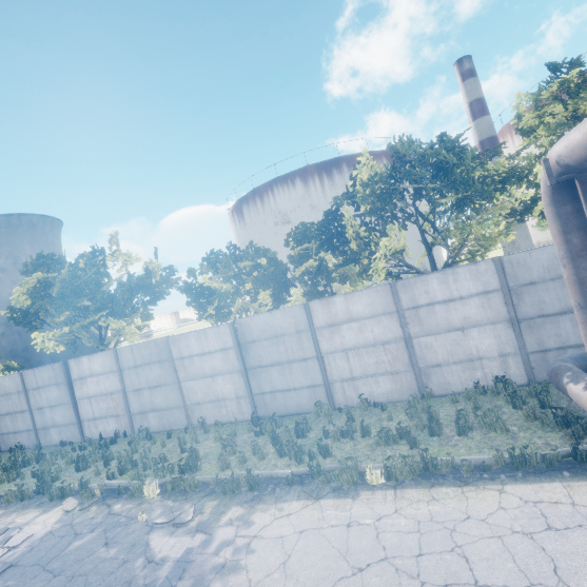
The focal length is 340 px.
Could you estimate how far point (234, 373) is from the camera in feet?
41.0

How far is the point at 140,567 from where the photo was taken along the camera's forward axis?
20.7 feet

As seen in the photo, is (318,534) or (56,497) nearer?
(318,534)

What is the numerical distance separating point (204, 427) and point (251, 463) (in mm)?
3754

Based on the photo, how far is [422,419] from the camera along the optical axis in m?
8.92

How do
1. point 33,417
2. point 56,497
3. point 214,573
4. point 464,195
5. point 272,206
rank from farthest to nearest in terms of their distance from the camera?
point 272,206, point 33,417, point 464,195, point 56,497, point 214,573

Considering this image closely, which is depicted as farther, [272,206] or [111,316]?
[272,206]

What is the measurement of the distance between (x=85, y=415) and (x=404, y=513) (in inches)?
564

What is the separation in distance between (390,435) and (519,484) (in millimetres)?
2776

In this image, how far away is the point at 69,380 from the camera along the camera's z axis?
14893mm

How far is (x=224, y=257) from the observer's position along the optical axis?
1907cm

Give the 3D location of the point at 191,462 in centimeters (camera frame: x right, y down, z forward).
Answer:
(-287, 468, 952)

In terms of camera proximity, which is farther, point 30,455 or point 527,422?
point 30,455

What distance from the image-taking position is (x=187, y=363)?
13.0m

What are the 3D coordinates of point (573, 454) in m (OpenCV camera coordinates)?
(5.01, 2.88, 6.45)

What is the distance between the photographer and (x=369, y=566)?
524cm

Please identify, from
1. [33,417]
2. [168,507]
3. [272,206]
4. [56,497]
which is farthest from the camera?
[272,206]

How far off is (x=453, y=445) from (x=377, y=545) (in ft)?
10.7

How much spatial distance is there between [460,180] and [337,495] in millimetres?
9796

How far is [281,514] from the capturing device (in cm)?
687

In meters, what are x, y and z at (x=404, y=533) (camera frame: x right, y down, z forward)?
(1.76, 3.84, 5.70)

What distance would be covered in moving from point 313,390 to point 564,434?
6669 millimetres

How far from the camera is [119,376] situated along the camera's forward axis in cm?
1416
